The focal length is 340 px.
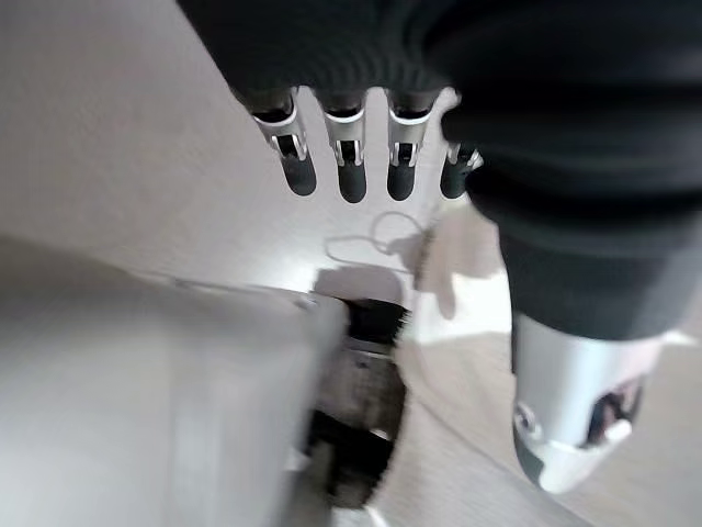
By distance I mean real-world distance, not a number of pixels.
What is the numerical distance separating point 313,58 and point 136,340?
92 millimetres

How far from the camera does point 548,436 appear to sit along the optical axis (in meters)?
0.109

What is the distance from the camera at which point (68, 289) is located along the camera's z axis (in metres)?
0.094

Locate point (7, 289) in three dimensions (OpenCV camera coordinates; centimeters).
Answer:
(-8.4, 0.1, 8.2)

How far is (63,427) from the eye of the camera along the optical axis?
0.080m

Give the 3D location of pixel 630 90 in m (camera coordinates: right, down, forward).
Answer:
(0.035, -0.025, 0.044)

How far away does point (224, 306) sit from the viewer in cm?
15.5

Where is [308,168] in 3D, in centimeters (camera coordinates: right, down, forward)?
(-2.3, -5.2, 15.7)

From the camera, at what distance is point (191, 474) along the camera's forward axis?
0.382 feet

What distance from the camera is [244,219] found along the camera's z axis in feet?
2.189

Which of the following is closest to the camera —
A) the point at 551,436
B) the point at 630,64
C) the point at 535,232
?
the point at 630,64

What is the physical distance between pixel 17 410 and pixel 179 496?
0.196 ft

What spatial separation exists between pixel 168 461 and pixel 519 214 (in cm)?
12.1

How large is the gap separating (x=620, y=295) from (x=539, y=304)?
0.053 feet

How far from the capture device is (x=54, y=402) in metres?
0.079

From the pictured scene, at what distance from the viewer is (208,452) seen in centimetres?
12.4

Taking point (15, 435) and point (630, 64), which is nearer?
point (630, 64)

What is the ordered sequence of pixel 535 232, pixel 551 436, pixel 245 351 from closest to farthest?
pixel 535 232 → pixel 551 436 → pixel 245 351

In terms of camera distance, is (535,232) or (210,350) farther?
(210,350)

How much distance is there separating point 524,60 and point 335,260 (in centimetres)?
59.0

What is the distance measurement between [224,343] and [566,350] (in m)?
0.122

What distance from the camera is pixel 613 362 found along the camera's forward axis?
8.3cm

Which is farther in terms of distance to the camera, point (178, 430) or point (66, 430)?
point (178, 430)
